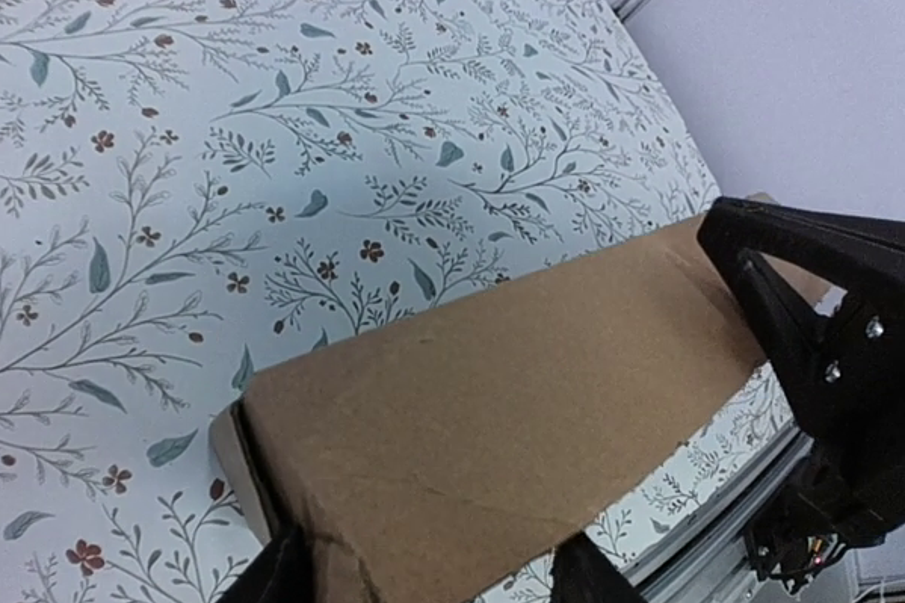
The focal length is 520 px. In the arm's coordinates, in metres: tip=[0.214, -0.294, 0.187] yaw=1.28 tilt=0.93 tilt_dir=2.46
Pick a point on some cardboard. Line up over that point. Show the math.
Cardboard: pixel (438, 446)
Where the gripper would land: (430, 555)
Gap right in the picture ≈ 0.001 m
Gap up in the picture ≈ 0.022 m
Picture right, in the arm's axes = (cos(yaw), sin(yaw)) = (cos(1.28), sin(1.28)) = (0.287, 0.958)
Picture up, in the arm's axes = (-sin(yaw), cos(yaw)) = (-0.958, 0.287)
Move = gap right × picture right + gap up × picture up = 0.001 × (0.287, 0.958) + 0.022 × (-0.958, 0.287) = (-0.021, 0.007) m
Goal = tip + move = (0.214, -0.294) + (-0.021, 0.007) = (0.193, -0.287) m
Length of the move = √((-0.021)² + 0.007²) = 0.022 m
Lined up before moving (within 0.02 m)? 0.022 ≥ 0.02, so no
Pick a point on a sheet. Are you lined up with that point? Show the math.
Sheet: pixel (240, 151)
Where the gripper would land: (430, 555)
Gap right in the picture ≈ -0.043 m
Gap up in the picture ≈ 0.225 m
Picture right, in the arm's axes = (cos(yaw), sin(yaw)) = (cos(1.28), sin(1.28)) = (0.287, 0.958)
Picture up, in the arm's axes = (-sin(yaw), cos(yaw)) = (-0.958, 0.287)
Move = gap right × picture right + gap up × picture up = -0.043 × (0.287, 0.958) + 0.225 × (-0.958, 0.287) = (-0.228, 0.023) m
Goal = tip + move = (0.214, -0.294) + (-0.228, 0.023) = (-0.014, -0.271) m
Length of the move = √((-0.228)² + 0.023²) = 0.229 m
Lined up (within 0.02 m)? 0.229 ≥ 0.02, so no
